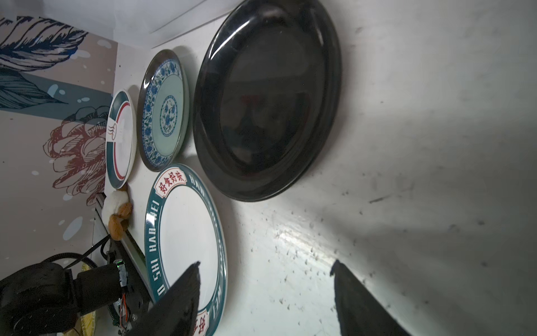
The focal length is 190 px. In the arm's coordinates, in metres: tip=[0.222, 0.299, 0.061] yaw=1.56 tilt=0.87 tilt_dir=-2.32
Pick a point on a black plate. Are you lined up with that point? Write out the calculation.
Black plate: pixel (267, 102)
Going straight down, the gripper lands at: (310, 247)
Error right in the image ≈ -0.029 m
Error up in the image ≈ 0.102 m
Image right, in the arm's axes = (cos(yaw), sin(yaw)) = (cos(1.56), sin(1.56)) = (0.011, 1.000)
Image up, in the arm's axes = (-sin(yaw), cos(yaw)) = (-1.000, 0.011)
Move = error right · image right + error up · image up = -0.029 · (0.011, 1.000) + 0.102 · (-1.000, 0.011) = (-0.102, -0.028) m
Goal = tip + move = (0.222, 0.299) + (-0.102, -0.028) = (0.120, 0.271) m
Distance to move = √((-0.102)² + (-0.028)²) = 0.106 m
Lined up (within 0.02 m)? 0.106 ≥ 0.02, so no
